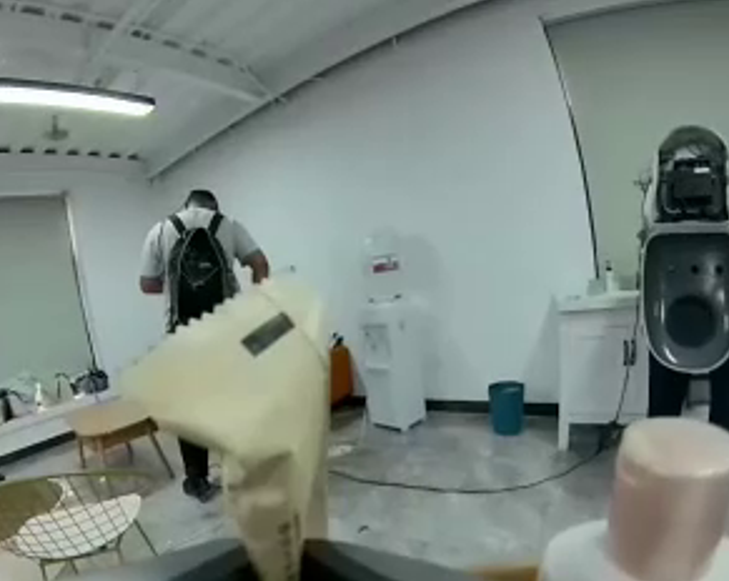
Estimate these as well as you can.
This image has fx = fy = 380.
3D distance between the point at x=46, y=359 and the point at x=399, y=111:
393.9 centimeters
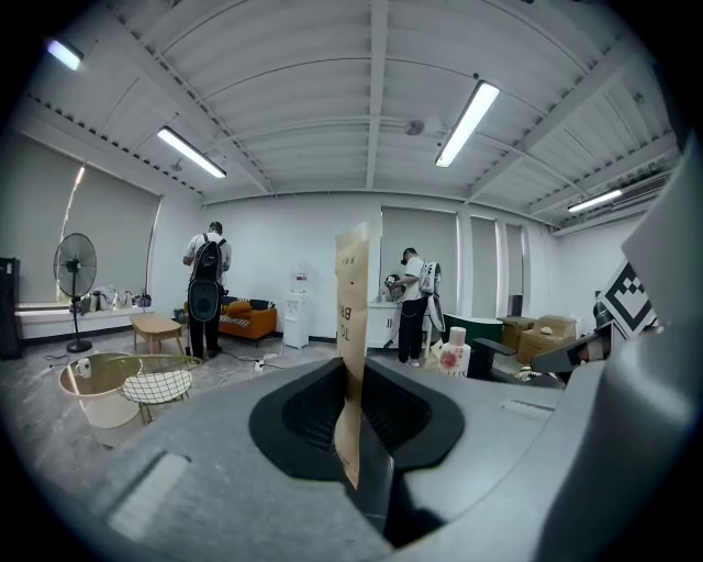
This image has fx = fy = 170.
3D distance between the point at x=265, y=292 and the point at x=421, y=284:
262.4 centimeters
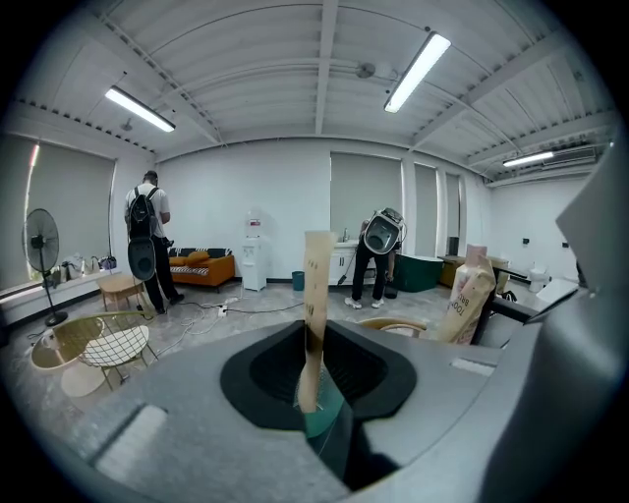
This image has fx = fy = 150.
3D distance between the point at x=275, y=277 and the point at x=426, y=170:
403.0 centimeters
